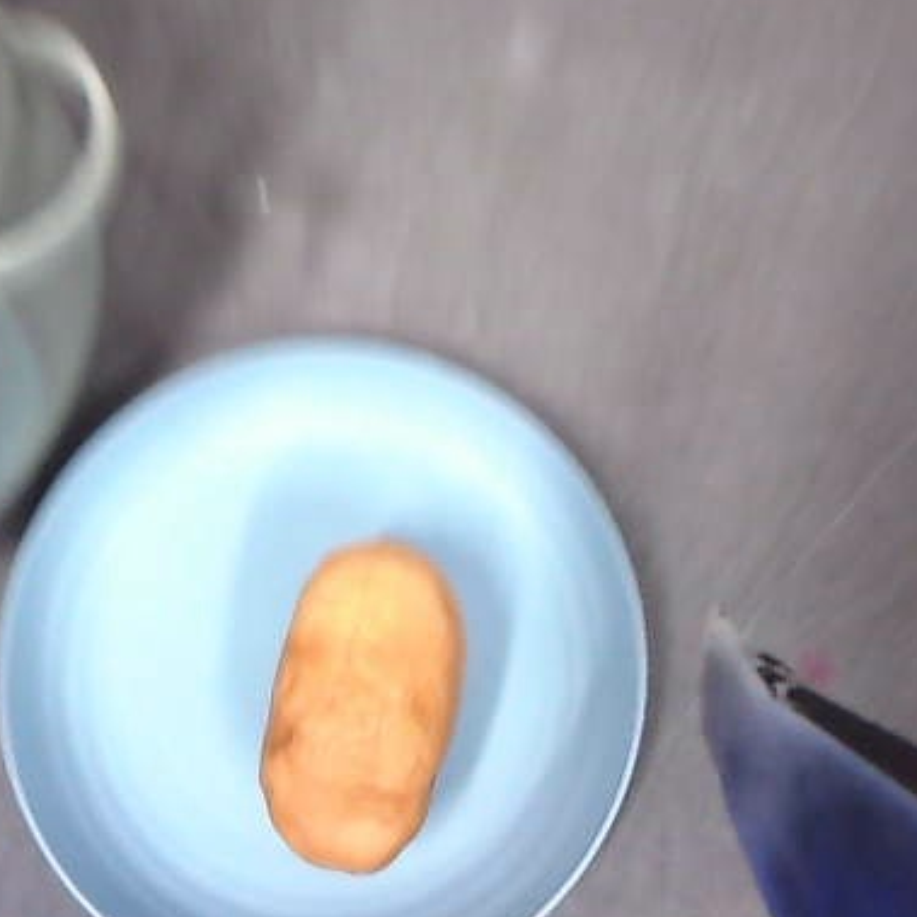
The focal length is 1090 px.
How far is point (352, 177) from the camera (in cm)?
41.4
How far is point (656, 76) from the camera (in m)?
0.416
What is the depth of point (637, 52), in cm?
42.0
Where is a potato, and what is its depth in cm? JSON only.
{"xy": [368, 683], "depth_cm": 29.7}
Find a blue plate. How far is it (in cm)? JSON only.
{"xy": [175, 543], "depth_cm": 36.7}
